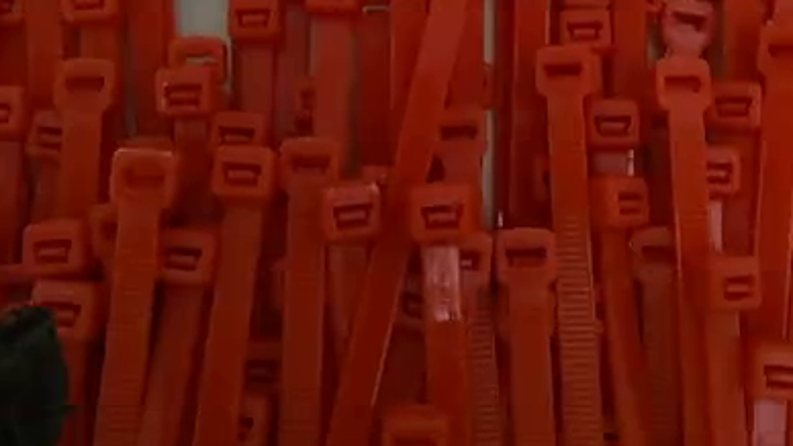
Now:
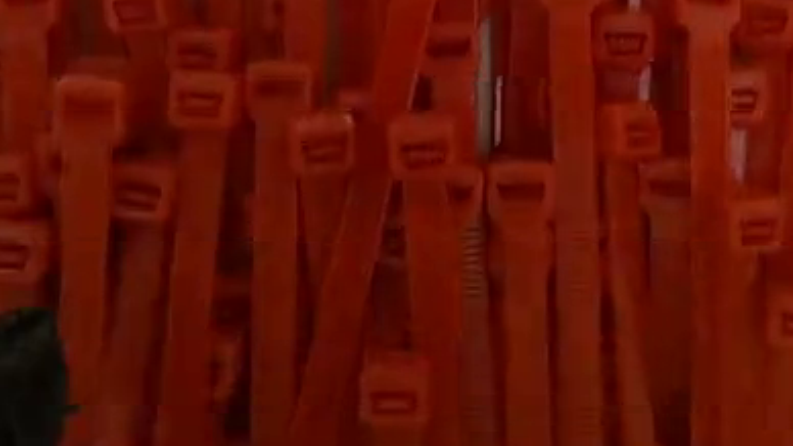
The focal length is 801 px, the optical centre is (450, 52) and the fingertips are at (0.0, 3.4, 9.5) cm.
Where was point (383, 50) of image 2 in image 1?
[403, 128]
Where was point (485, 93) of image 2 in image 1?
[488, 175]
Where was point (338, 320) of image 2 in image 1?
[361, 375]
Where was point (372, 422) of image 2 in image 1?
out of view
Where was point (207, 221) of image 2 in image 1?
[243, 284]
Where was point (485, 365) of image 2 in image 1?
[495, 420]
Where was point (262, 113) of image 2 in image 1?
[295, 186]
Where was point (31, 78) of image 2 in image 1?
[87, 155]
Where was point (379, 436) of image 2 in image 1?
out of view
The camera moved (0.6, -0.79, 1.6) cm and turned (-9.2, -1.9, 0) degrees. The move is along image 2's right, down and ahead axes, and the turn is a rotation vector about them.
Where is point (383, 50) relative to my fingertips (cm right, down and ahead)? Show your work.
Same point in image 1: (403, 128)
Lens distortion: small
Without the rotation = (403, 128) rotated by (9.2, 1.9, 0) degrees = (430, -1)
Parallax in y = -1 - 50 = -51 px
Pixels from centre = -1 - 52 = -53 px
Depth = (focal length × move down - pixels from centre × move ahead) / parallax = (801 × (-0.79) - (-53) × 1.6) / (-51) = (-632.79 - (-84.8)) / (-51) = -547.99 / (-51) = 10.7 cm
Right of the camera = (x - centre x) × depth / focal length = (383 - 450) × 10.7 / 801 = -0.9 cm
Down from the camera = (y - centre y) × depth / focal length = (50 - 52) × 10.7 / 801 = 0.0 cm
Offset = (right, down, depth) - fingertips = (-0.9, 0.0, 10.7) - (0.0, 3.4, 9.5) = (-0.9, -3.4, 1.2) cm
Would closing now pinch that exact spot? no
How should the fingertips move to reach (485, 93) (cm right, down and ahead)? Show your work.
Same point in image 1: (488, 175)
Lens distortion: small
Without the rotation = (488, 175) rotated by (9.2, 1.9, 0) degrees = (514, 46)
Parallax in y = 46 - 93 = -47 px
Pixels from centre = 46 - 52 = -6 px
Depth = (focal length × move down - pixels from centre × move ahead) / parallax = (801 × (-0.79) - (-6) × 1.6) / (-47) = (-632.79 - (-9.6)) / (-47) = -623.19 / (-47) = 13.3 cm
Right of the camera = (x - centre x) × depth / focal length = (485 - 450) × 13.3 / 801 = 0.6 cm
Down from the camera = (y - centre y) × depth / focal length = (93 - 52) × 13.3 / 801 = 0.7 cm
Offset = (right, down, depth) - fingertips = (0.6, 0.7, 13.3) - (0.0, 3.4, 9.5) = (0.6, -2.7, 3.8) cm
Would closing now pinch that exact spot? no
